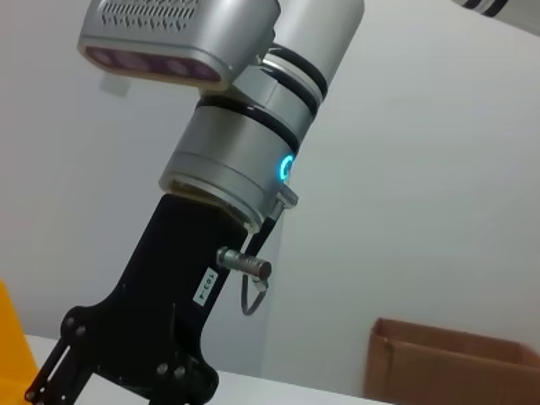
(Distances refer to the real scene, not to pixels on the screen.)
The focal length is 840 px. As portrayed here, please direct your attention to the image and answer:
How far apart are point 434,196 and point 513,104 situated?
1.239 feet

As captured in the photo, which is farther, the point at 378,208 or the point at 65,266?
the point at 378,208

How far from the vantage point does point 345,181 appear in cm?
277.0

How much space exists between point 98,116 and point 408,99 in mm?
1974

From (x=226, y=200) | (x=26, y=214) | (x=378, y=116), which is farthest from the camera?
(x=378, y=116)

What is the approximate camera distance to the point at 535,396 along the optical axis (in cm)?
267.0

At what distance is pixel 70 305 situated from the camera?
2.987 feet

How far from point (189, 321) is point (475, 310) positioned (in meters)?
2.610

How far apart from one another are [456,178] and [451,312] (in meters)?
0.451

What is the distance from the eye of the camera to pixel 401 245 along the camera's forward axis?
2.825 meters

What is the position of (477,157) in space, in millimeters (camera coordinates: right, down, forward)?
(666, -143, 2803)

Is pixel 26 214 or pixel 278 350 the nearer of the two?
pixel 26 214

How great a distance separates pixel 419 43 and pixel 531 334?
1.045 meters

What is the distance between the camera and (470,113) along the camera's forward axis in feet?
9.116

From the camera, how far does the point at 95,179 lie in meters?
0.899

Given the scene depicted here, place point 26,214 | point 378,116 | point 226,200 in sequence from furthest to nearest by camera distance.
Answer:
point 378,116
point 26,214
point 226,200

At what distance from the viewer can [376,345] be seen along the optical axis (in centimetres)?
277.8

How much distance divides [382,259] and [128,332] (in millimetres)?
2478

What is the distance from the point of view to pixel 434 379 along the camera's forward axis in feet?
8.656

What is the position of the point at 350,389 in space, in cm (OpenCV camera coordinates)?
(27.3, 63.7, 287.1)

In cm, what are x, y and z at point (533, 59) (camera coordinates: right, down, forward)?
(83.0, -45.0, 278.4)

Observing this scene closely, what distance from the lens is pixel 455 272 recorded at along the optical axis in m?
2.858

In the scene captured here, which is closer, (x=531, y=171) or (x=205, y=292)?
(x=205, y=292)
